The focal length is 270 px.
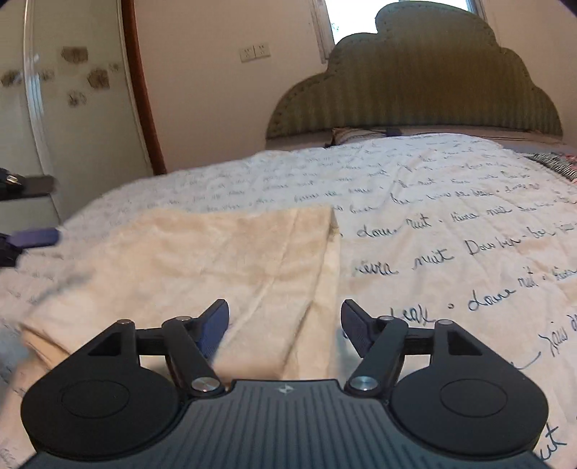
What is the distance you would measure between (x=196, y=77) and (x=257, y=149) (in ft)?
1.955

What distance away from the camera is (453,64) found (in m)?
1.046

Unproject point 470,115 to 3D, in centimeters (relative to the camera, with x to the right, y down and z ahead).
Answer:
(107.1, -73.7, 117.3)

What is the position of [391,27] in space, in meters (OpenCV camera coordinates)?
(0.562, -1.143, 1.015)

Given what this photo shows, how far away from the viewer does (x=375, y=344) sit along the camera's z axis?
3.01 inches

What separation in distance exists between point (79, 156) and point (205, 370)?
1.393 meters

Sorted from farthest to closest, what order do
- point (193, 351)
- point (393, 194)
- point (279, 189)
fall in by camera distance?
point (279, 189), point (393, 194), point (193, 351)

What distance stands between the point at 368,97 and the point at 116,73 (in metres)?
1.470

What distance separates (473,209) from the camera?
0.889ft

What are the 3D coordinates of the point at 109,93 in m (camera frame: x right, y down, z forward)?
(-1.002, -0.843, 1.114)

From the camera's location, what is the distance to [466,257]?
0.204 m

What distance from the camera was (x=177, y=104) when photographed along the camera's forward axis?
1.408 metres

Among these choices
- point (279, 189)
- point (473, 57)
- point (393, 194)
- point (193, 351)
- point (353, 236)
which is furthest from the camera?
point (473, 57)

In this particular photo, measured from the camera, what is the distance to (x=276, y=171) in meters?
0.558

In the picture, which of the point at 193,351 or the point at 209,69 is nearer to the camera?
the point at 193,351

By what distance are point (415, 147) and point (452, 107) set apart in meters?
1.016

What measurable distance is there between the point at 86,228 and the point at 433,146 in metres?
0.839

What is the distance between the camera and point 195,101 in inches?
54.77

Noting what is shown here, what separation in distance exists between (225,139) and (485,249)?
1524 millimetres

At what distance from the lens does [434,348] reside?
69mm

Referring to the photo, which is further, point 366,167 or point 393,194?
point 366,167

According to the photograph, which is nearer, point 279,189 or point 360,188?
point 360,188

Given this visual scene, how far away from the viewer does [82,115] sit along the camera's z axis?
94.7 cm
